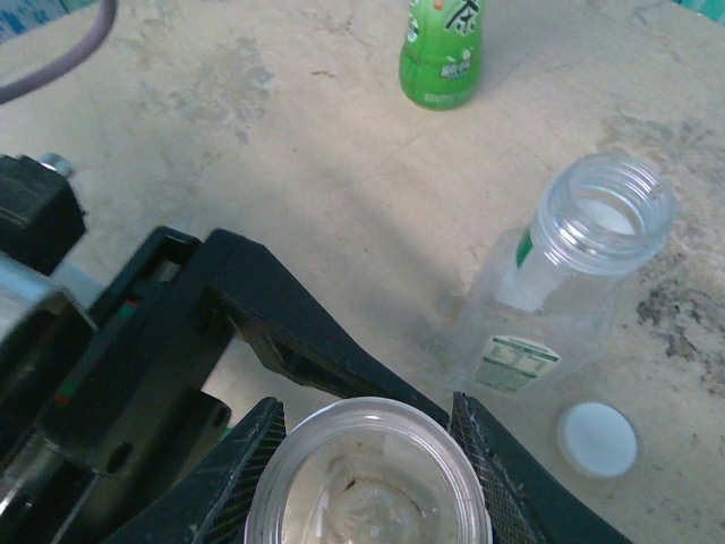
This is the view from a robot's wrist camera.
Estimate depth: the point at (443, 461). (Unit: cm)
7.8 cm
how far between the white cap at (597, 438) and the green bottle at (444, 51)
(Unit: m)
0.282 m
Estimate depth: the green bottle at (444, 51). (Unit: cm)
33.3 cm
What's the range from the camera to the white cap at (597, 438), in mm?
247 mm
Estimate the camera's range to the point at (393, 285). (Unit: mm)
305 mm
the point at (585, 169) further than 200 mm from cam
Nope
